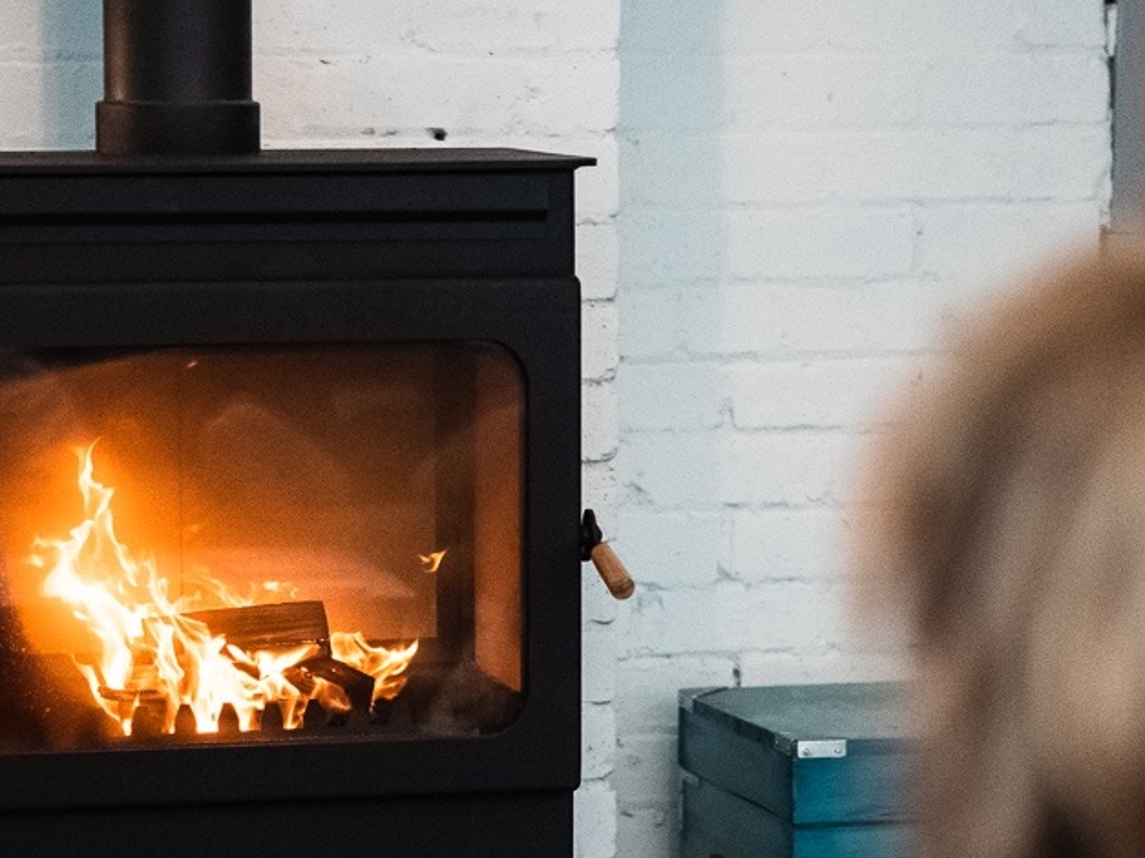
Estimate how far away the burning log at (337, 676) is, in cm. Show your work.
Opposite edges: (304, 659), (370, 711)
Real span ≈ 8.4 cm
Span in the image = √((370 − 304)² + (711 − 659)²) = 84 px
Focal length ≈ 5060 px
Depth = focal length × real span / span in the image = 5060 × 8.4 / 84 = 506.0 cm
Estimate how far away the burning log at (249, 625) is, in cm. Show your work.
Opposite edges: (187, 613), (325, 612)
Real span ≈ 13.7 cm
Span in the image = √((325 − 187)² + (613 − 612)²) = 138 px
Depth = focal length × real span / span in the image = 5060 × 13.7 / 138 = 502.3 cm
